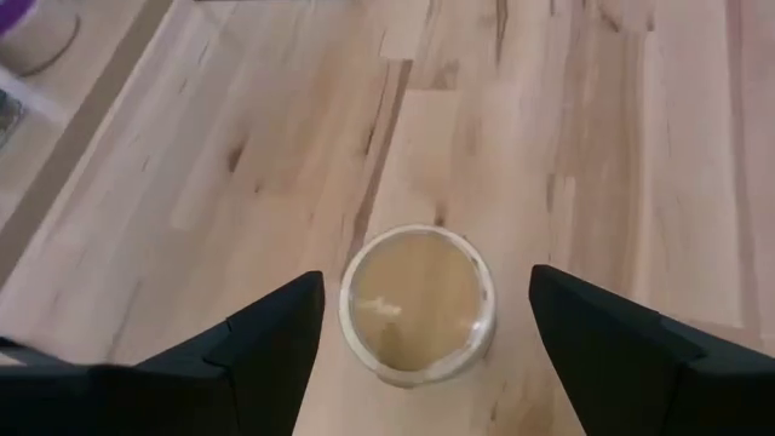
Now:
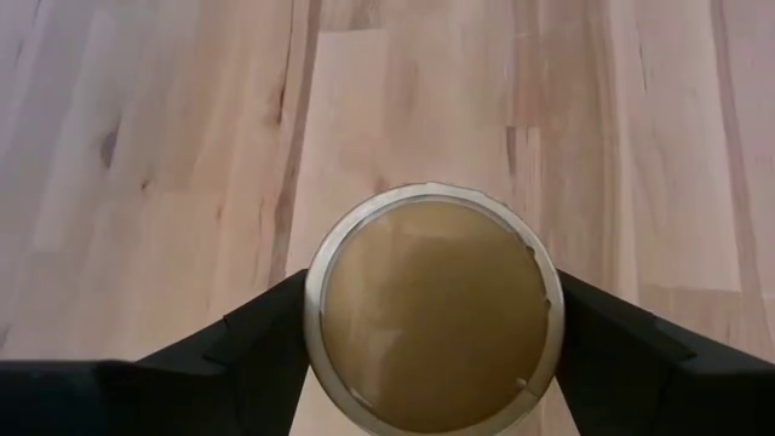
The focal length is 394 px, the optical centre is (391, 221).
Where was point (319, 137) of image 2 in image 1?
[396, 168]
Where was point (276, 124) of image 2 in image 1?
[364, 156]
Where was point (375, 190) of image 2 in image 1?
[437, 215]
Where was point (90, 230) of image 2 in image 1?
[211, 219]
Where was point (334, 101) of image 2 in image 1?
[412, 142]
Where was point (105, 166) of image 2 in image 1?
[230, 171]
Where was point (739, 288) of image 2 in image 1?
[741, 326]
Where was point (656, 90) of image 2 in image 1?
[679, 157]
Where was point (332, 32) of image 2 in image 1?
[416, 90]
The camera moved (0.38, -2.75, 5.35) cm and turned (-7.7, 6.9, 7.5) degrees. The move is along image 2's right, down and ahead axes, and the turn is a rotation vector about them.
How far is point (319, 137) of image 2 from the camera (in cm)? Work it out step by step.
In image 1: (396, 168)
Lens distortion: small
Without the rotation = (396, 168) rotated by (7.7, -6.9, -7.5) degrees = (337, 115)
Parallax in y = 115 - 137 = -22 px
Pixels from centre = 115 - 221 = -106 px
Depth = (focal length * move down - pixels from centre * move ahead) / parallax = (394 * (-2.75) - (-106) * 5.35) / (-22) = (-1083.5 - (-567.1)) / (-22) = -516.4 / (-22) = 23.5 cm
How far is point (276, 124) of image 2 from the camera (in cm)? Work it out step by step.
In image 1: (364, 156)
Lens distortion: small
Without the rotation = (364, 156) rotated by (7.7, -6.9, -7.5) degrees = (302, 106)
Parallax in x = 302 - 276 = 26 px
Pixels from centre = 302 - 391 = -89 px
Depth = (focal length * move right - pixels from centre * move ahead) / parallax = (394 * 0.38 - (-89) * 5.35) / 26 = (149.72 - (-476.15)) / 26 = 625.87 / 26 = 24.1 cm
